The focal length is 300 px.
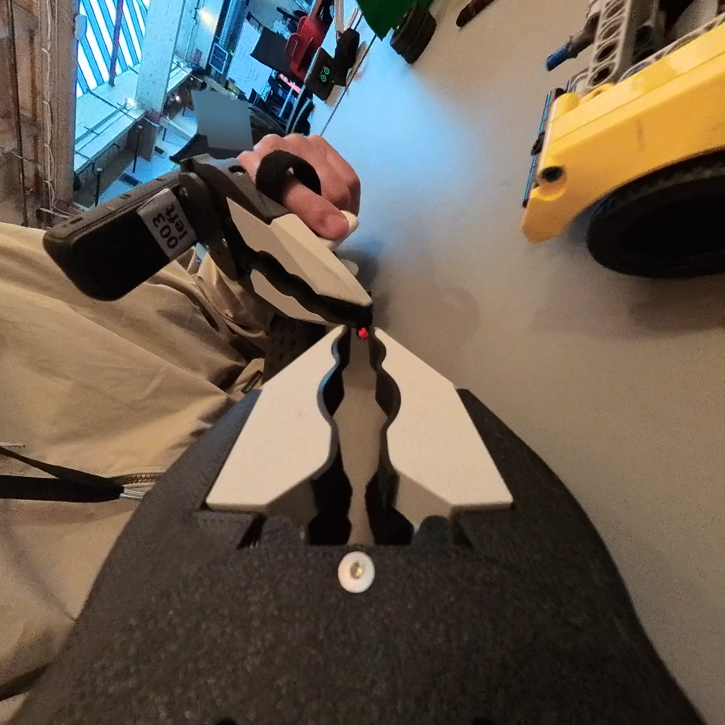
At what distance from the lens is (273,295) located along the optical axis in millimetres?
201

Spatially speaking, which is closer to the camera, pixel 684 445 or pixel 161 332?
pixel 684 445

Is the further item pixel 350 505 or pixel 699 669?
pixel 350 505

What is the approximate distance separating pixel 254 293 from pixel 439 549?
0.703ft

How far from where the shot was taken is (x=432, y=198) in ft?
0.736

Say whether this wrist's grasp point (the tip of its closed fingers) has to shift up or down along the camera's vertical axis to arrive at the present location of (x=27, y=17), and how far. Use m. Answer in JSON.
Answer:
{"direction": "up", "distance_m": 3.663}

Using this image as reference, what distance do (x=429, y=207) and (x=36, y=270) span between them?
356 millimetres

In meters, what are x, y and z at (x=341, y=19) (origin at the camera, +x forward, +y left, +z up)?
(0.772, 0.053, 0.870)

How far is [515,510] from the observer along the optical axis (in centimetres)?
6.2

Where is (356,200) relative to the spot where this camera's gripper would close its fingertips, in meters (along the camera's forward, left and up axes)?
(0.080, 0.004, 0.109)

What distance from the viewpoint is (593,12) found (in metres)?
0.098

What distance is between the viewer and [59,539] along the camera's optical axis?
0.720 feet

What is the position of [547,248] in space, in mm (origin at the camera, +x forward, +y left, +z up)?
(135, -82, 51)

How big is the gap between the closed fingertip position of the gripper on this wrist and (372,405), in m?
0.065

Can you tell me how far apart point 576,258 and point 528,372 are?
0.050 meters

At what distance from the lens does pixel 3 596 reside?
0.627 feet

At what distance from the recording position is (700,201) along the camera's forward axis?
76 millimetres

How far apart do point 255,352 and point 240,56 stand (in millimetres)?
6451

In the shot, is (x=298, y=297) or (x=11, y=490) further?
(x=11, y=490)

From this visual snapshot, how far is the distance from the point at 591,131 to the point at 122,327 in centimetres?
38.3

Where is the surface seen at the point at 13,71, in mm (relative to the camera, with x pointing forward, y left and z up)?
(3449, 3958, 3299)

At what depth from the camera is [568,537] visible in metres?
0.058

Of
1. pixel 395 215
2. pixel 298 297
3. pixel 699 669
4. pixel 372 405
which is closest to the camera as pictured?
pixel 699 669

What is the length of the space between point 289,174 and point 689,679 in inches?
9.20

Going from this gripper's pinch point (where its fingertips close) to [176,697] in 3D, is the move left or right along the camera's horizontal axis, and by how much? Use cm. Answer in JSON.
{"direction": "left", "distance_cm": 2.2}

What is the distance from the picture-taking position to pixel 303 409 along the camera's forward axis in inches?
3.44

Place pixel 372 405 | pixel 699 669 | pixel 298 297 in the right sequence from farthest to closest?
1. pixel 372 405
2. pixel 298 297
3. pixel 699 669
